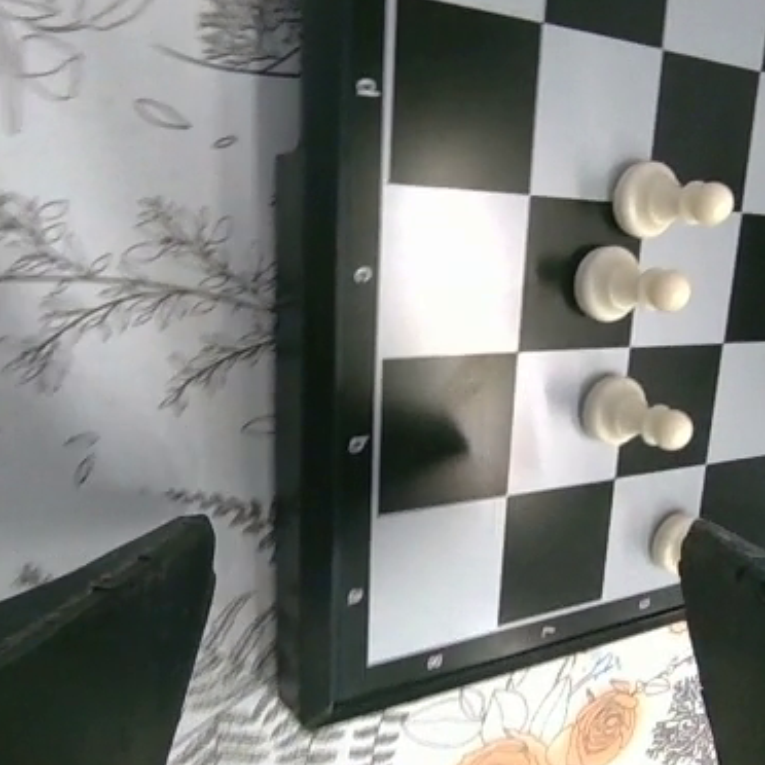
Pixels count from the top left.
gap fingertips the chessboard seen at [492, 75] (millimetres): 87
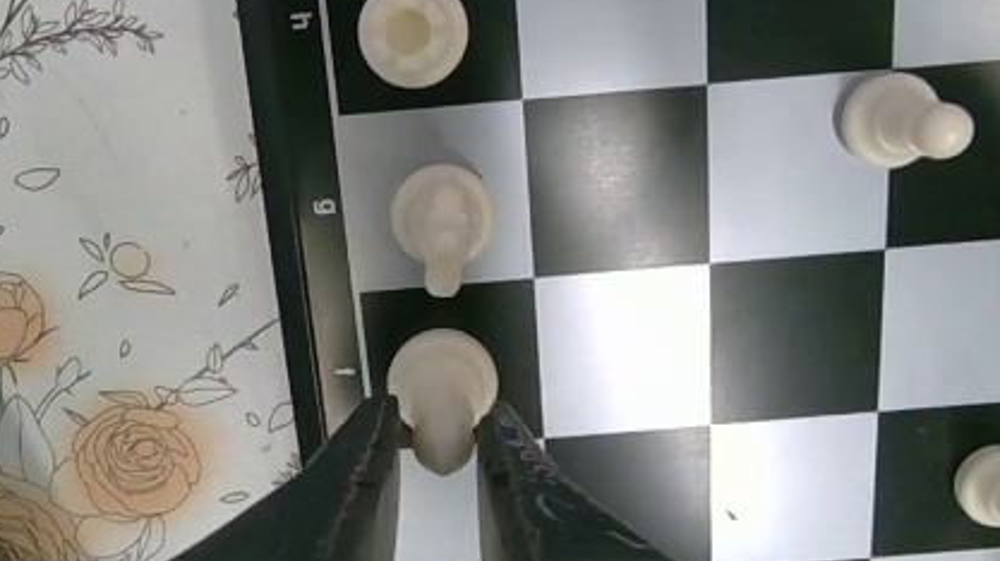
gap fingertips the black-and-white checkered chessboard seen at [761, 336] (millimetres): 65
